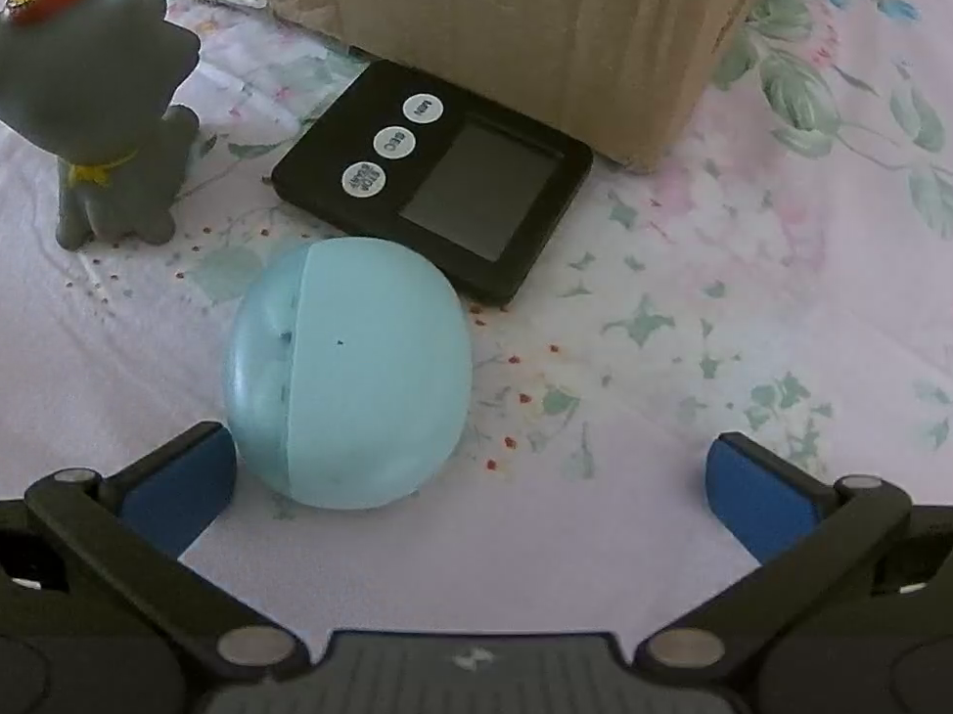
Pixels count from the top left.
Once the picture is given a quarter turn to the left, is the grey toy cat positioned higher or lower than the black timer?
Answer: lower
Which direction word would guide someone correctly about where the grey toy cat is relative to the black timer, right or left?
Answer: left
